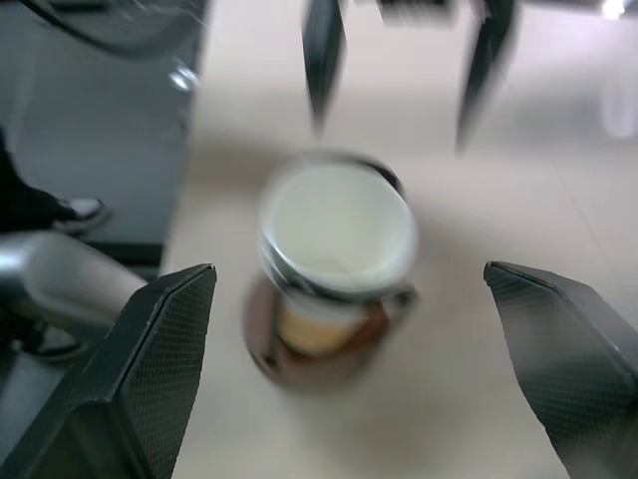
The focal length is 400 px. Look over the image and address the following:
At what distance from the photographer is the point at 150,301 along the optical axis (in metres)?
0.07

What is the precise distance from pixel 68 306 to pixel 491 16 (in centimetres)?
50.0

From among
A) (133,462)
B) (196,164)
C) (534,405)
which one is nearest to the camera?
(133,462)

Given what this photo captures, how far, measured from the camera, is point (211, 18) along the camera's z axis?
49.3 cm

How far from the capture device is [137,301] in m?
0.07

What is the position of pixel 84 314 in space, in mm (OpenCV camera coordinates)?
(-284, 94, 482)

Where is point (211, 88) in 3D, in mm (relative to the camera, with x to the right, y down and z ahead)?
(-110, -163, 422)

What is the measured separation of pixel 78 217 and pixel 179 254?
3.208 feet

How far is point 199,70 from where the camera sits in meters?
0.44

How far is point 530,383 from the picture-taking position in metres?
0.08

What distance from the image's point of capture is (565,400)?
2.78 inches

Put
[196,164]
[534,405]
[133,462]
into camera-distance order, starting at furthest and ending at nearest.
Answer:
[196,164]
[534,405]
[133,462]

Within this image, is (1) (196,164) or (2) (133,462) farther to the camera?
(1) (196,164)

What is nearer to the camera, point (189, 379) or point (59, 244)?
point (189, 379)

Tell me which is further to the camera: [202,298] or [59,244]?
[59,244]

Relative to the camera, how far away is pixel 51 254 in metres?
0.44

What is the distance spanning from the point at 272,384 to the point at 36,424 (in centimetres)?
21.2

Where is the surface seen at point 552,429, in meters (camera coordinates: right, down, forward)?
(0.045, 0.036, 0.074)

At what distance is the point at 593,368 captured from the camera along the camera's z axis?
0.211 ft

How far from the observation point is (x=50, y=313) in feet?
1.47

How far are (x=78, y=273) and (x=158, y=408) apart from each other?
47.3 cm

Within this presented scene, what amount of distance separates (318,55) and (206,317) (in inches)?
4.81
